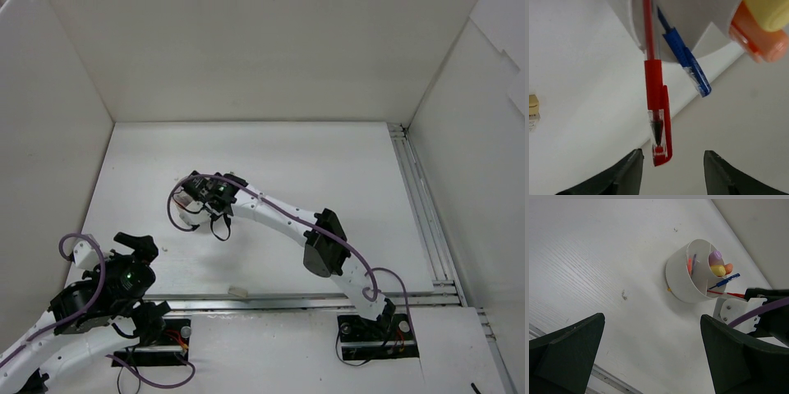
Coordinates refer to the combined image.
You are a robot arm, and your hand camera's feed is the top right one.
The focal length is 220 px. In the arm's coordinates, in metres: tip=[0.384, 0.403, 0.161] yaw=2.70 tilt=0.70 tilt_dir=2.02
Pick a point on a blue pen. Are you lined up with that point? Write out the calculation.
Blue pen: pixel (685, 62)
Going straight down, the gripper lands at: (576, 8)
Offset right in the image ≈ 0.042 m
Offset up in the image ≈ 0.013 m, after correcting for the viewing angle (in raw pixels, the point is below the landing spot)
Image right, in the arm's axes = (cos(yaw), sin(yaw)) = (cos(2.70), sin(2.70)) = (-0.904, 0.427)
Image up, in the arm's axes = (-sin(yaw), cos(yaw)) = (-0.427, -0.904)
Move = offset right × image right + offset up × image up = 0.042 × (-0.904, 0.427) + 0.013 × (-0.427, -0.904) = (-0.044, 0.006) m
Target = tip + move = (0.384, 0.403) + (-0.044, 0.006) = (0.340, 0.409) m
Length of the move = √((-0.044)² + 0.006²) = 0.044 m
Lined up (within 0.02 m)? 0.044 ≥ 0.02, so no
